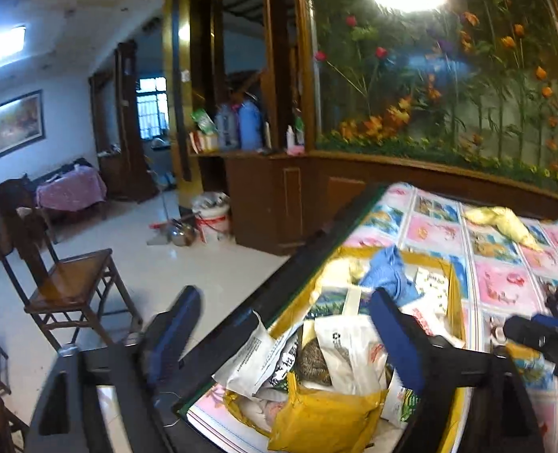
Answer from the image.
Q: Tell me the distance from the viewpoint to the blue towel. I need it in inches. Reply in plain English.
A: The z-distance from the camera to the blue towel is 10.4 inches.
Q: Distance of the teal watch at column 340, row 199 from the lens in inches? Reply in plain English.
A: I can't answer that: there isn't a teal watch in the photo.
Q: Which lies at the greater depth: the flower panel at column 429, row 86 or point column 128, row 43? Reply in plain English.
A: Comparing point column 128, row 43 and the flower panel at column 429, row 86, the more distant object is point column 128, row 43.
